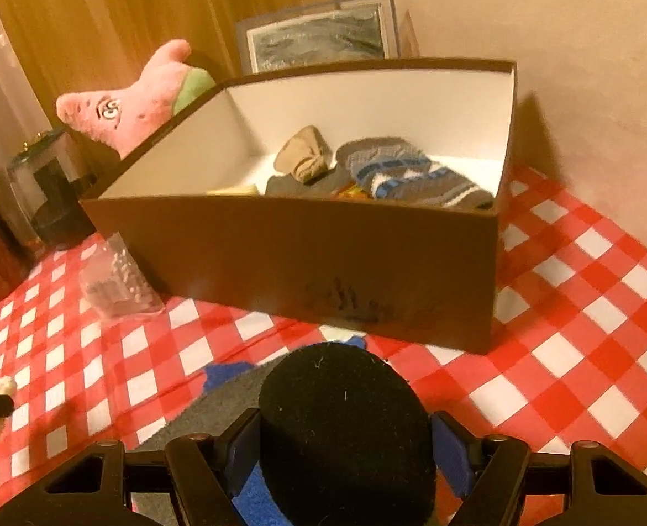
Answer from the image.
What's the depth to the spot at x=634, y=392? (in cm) 19.7
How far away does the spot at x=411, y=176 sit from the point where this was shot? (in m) 0.371
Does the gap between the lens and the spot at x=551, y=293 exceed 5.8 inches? Yes
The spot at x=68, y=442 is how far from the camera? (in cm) 28.3
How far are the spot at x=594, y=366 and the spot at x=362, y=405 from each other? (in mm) 189
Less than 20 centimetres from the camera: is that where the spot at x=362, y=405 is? Yes
